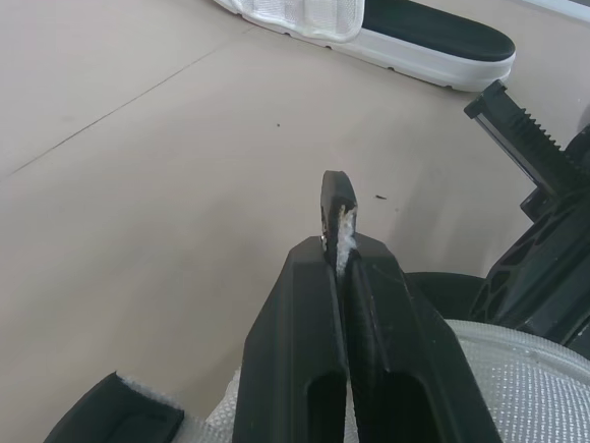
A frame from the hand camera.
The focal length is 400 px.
Along the camera's viewing axis, the surface at x=585, y=272 is 10.6 centimeters out.
From the camera's viewpoint, the closer of the surface at x=555, y=5 and the surface at x=406, y=286 is the surface at x=406, y=286.
The camera's distance to the surface at x=106, y=300 comes out to 15.0 centimeters.
Of the surface at x=409, y=85 and the surface at x=544, y=145, the one sitting further away is the surface at x=409, y=85.
